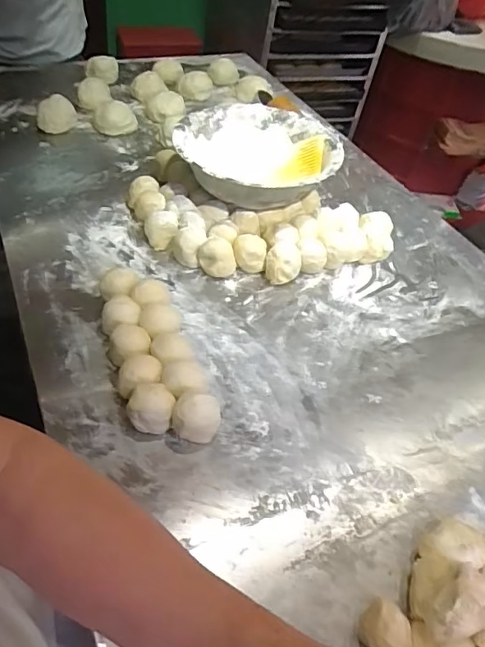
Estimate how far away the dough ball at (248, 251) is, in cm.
80.5
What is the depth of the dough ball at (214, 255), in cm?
78.5
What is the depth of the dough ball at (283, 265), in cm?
78.9
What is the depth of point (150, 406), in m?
0.56
